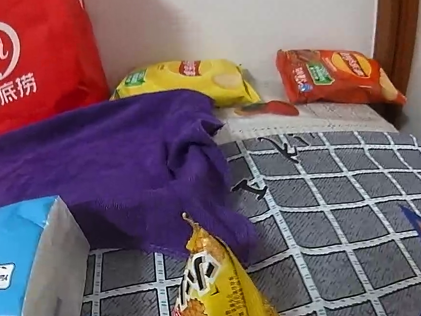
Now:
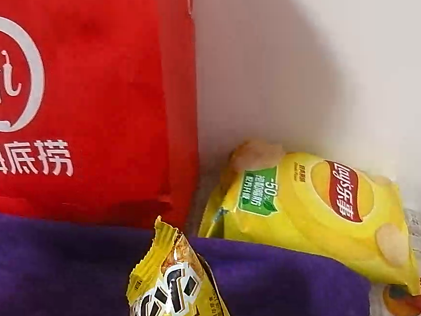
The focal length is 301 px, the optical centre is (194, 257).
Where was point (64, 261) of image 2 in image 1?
[35, 143]
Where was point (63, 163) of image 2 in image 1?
[31, 85]
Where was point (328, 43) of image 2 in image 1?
[160, 0]
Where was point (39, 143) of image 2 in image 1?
[18, 80]
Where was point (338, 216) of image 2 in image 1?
[184, 76]
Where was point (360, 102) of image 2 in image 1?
[191, 24]
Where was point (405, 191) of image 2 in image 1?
[254, 71]
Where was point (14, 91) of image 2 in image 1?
[4, 55]
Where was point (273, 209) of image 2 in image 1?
[143, 81]
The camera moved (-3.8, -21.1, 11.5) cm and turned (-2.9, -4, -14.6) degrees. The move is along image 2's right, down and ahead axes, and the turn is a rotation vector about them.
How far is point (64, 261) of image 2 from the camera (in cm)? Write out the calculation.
In image 1: (35, 143)
Lens distortion: too large to triangulate
Depth ≈ 21.7 cm
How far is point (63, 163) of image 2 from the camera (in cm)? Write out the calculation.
In image 1: (31, 85)
Lens distortion: too large to triangulate
Depth ≈ 17.5 cm
